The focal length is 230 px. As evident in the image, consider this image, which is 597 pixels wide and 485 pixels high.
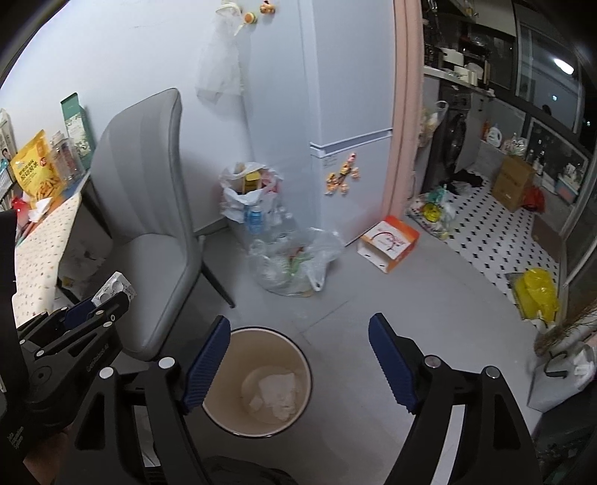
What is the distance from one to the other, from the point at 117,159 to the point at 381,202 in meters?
1.211

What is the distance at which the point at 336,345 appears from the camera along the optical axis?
2.811ft

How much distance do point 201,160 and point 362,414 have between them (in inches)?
51.79

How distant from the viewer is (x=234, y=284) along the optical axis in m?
1.087

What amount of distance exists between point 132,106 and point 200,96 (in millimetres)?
388

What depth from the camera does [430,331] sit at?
839 millimetres

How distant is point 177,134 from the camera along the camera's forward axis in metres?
0.437

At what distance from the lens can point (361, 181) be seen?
0.929 meters

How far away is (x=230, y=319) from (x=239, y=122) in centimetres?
95.8

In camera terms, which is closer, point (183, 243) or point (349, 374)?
point (183, 243)

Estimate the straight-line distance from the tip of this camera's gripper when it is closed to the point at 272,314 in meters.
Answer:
0.875

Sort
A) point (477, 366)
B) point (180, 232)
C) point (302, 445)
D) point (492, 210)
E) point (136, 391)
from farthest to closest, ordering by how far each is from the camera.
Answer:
point (492, 210)
point (477, 366)
point (302, 445)
point (180, 232)
point (136, 391)

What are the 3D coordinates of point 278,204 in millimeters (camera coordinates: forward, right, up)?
(1040, -91, 237)

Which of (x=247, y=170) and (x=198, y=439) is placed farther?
(x=247, y=170)

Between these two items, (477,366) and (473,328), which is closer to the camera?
(477,366)

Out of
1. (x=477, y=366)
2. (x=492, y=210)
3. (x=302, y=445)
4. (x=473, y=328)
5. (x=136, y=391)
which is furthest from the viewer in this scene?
(x=492, y=210)

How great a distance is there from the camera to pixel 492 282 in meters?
0.942

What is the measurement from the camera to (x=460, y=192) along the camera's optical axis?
1501 mm

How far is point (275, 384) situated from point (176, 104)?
81.8 cm

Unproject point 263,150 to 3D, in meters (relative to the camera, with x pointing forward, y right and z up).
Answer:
(1.007, -0.163, 0.506)

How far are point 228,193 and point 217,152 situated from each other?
0.315 metres

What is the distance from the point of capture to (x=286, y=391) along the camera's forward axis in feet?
1.905

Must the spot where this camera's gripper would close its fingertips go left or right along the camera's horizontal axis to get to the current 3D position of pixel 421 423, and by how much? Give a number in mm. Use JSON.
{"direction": "right", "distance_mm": 33}

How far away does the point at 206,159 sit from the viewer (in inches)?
40.05

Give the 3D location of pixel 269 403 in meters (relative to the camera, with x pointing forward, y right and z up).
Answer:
(0.563, -0.084, -0.426)

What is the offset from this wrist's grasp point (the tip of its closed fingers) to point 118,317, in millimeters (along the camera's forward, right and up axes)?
(14, -151, -15)

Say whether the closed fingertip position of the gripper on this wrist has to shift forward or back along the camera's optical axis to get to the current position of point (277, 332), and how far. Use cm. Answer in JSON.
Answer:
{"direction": "forward", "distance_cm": 33.9}
